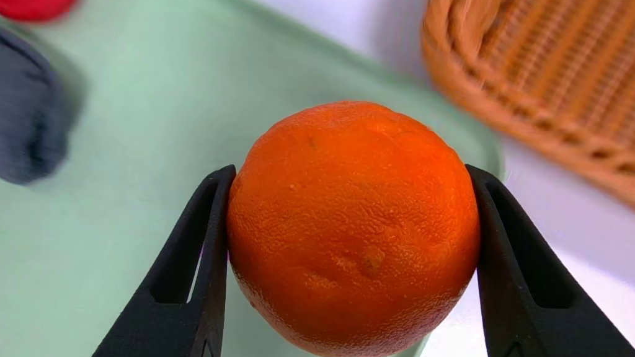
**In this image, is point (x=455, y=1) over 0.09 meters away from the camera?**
Yes

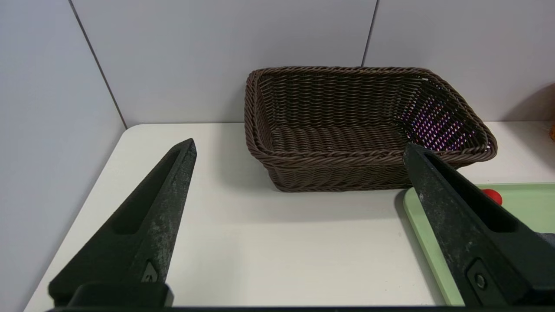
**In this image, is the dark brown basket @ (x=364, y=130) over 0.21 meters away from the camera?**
Yes

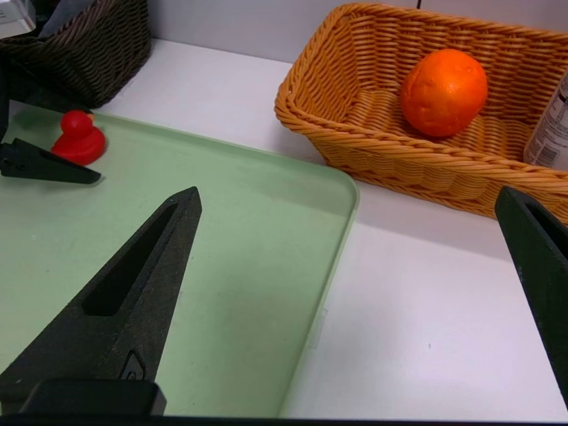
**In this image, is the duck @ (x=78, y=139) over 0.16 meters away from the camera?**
Yes

